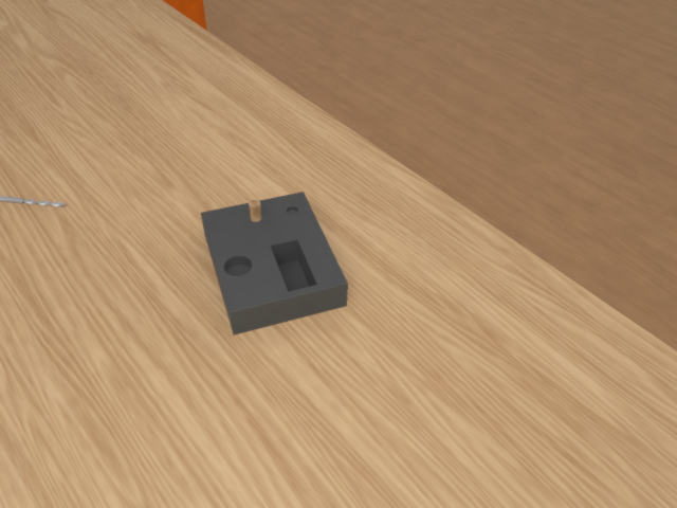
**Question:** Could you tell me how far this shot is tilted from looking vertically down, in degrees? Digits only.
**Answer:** 45

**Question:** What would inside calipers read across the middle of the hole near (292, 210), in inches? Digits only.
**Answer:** 0.4

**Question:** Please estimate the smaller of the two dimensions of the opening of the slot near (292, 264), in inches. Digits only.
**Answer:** 0.9

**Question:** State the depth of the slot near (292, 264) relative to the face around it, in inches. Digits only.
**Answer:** 0.9

